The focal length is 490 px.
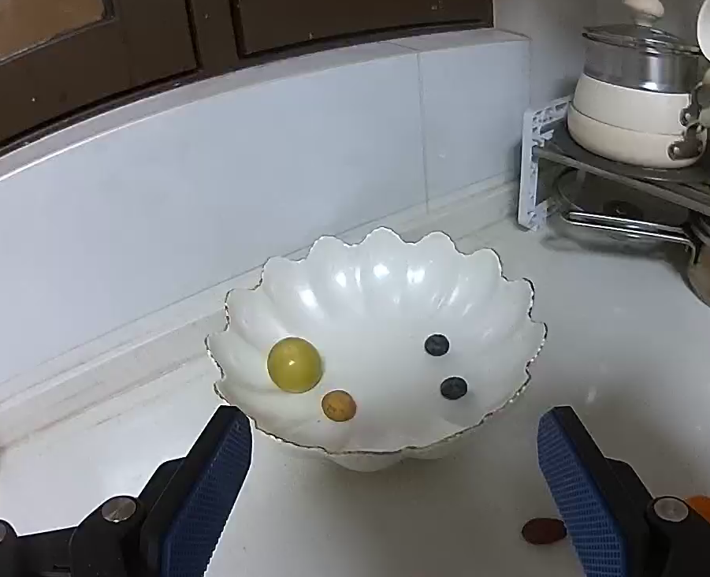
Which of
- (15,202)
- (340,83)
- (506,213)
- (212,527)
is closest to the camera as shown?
(212,527)

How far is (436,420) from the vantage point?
375 millimetres

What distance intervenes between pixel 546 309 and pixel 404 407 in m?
0.198

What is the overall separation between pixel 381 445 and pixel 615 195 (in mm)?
490

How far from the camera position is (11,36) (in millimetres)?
327

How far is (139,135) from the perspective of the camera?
0.373 m

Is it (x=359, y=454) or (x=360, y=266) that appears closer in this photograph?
(x=359, y=454)

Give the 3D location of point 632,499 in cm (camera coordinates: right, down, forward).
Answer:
(4.8, 3.8, 7.0)

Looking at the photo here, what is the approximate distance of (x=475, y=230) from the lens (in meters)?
0.623

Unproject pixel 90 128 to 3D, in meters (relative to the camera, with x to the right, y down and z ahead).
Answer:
(-0.237, -0.139, 0.369)

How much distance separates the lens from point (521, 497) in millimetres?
315

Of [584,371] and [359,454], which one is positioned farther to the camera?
[584,371]

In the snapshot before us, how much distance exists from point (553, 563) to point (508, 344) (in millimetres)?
186

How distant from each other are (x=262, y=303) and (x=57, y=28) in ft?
1.132

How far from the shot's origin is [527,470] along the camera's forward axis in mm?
333

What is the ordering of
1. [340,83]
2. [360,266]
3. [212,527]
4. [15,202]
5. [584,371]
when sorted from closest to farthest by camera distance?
1. [212,527]
2. [15,202]
3. [584,371]
4. [340,83]
5. [360,266]

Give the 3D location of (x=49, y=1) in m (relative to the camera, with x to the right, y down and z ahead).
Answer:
(-0.295, -0.266, 0.331)

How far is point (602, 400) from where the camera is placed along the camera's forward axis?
0.373m

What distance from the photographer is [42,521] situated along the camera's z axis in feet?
1.078

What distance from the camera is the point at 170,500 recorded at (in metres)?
0.077

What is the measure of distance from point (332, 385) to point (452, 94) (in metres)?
0.349

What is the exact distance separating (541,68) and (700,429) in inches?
19.26

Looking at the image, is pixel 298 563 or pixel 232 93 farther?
pixel 232 93
